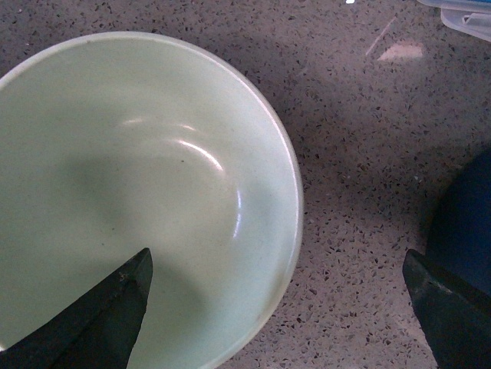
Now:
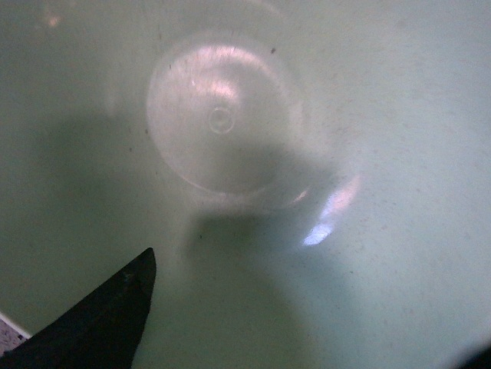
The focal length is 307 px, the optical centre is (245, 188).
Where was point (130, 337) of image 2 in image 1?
on the gripper
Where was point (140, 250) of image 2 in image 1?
on the gripper
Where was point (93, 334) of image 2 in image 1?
on the gripper
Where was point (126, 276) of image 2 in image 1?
on the gripper
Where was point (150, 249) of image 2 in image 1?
on the gripper
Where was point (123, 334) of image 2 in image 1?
on the gripper
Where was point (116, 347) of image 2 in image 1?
on the gripper
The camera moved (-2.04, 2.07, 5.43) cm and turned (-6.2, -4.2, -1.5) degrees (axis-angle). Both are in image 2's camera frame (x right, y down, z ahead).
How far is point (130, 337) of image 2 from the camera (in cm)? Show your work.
Same point in image 1: it moves with the camera, so can't triangulate
Depth by eye ≈ 8.1 cm
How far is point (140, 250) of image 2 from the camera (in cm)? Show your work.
Same point in image 1: it moves with the camera, so can't triangulate
Depth by eye ≈ 10.8 cm
